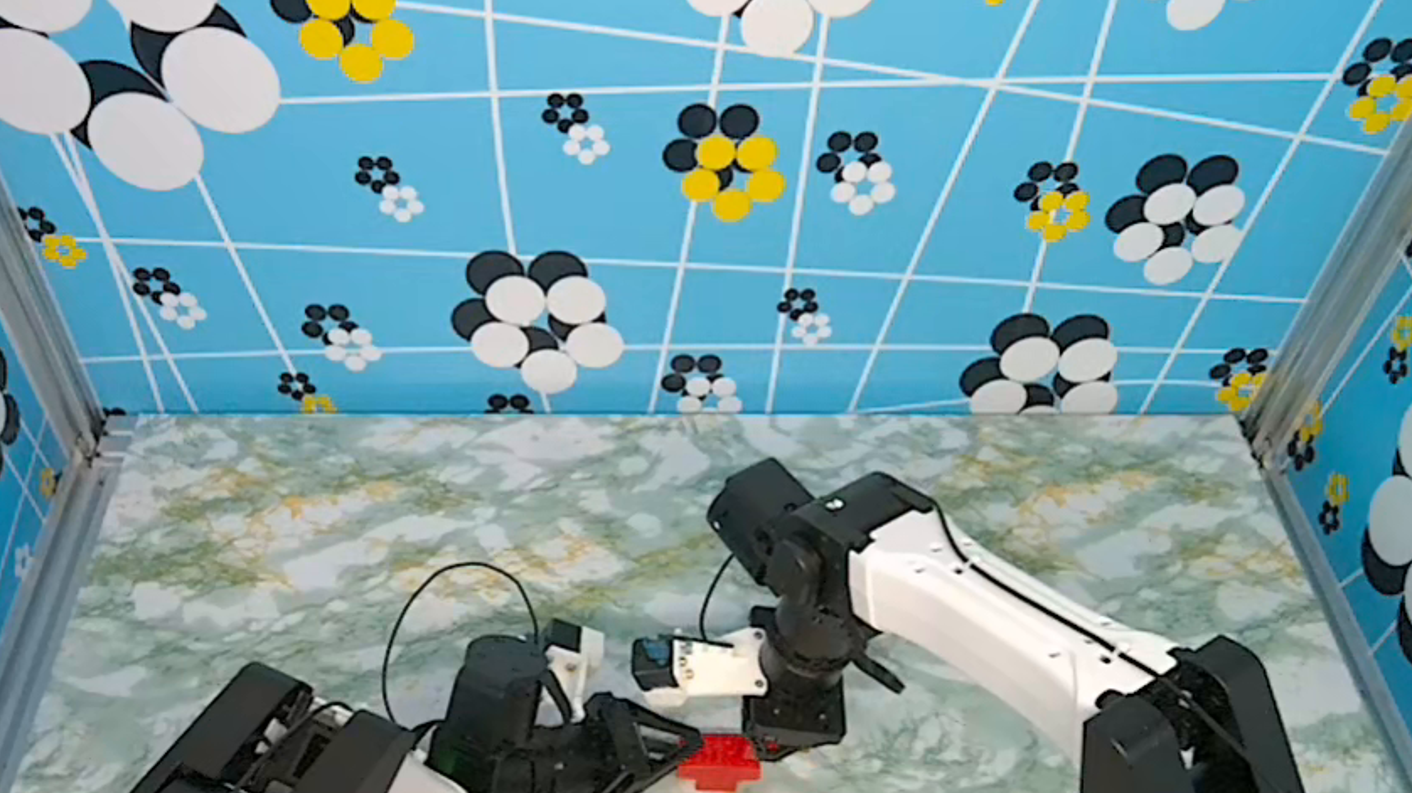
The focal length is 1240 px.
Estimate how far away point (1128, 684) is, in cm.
56.7
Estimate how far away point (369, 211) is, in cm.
108.2
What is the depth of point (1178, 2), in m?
0.94
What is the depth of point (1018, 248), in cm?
111.6
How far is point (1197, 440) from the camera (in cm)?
122.2
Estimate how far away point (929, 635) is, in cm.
66.7
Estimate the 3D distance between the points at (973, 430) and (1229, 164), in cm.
32.4
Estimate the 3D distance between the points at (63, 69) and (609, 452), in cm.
56.9
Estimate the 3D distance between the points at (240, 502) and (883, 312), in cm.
63.6
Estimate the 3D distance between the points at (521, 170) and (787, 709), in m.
0.52
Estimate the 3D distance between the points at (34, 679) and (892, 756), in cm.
72.6
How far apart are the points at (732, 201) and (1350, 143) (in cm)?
50.9
